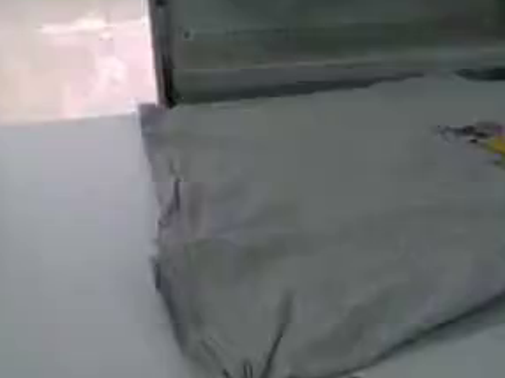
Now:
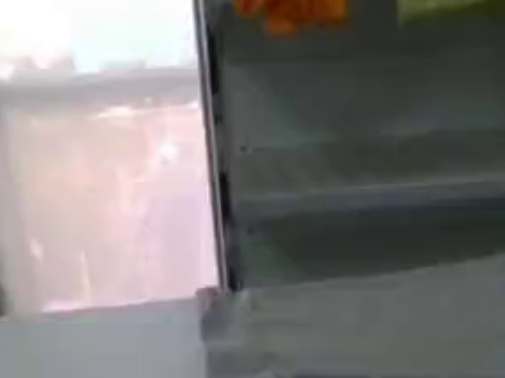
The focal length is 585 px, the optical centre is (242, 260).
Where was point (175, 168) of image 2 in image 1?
[121, 56]
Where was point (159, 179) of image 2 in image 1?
[106, 66]
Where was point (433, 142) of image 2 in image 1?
[361, 31]
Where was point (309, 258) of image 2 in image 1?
hidden
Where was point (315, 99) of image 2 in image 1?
out of view
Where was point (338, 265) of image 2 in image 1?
hidden
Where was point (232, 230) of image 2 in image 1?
[172, 97]
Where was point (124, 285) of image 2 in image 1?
hidden
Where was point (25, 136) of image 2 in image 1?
out of view
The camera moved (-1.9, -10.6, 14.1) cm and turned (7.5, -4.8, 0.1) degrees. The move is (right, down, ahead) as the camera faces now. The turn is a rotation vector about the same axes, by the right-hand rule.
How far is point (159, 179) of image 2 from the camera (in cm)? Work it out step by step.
In image 1: (106, 66)
Lens distortion: small
Corrected for the turn = (106, 66) rotated by (-7.5, 4.8, -0.1) degrees = (160, 150)
Parallax in y = 150 - 179 = -29 px
Pixels from centre = 150 - 260 = -110 px
Depth = (focal length * move down - pixels from centre * move ahead) / parallax = (585 * (-10.6) - (-110) * 14.1) / (-29) = (-6201 - (-1551)) / (-29) = -4650 / (-29) = 160.3 cm
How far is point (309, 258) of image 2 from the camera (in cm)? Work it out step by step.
In image 1: hidden, so can't triangulate
Depth by eye ~ 146.9 cm
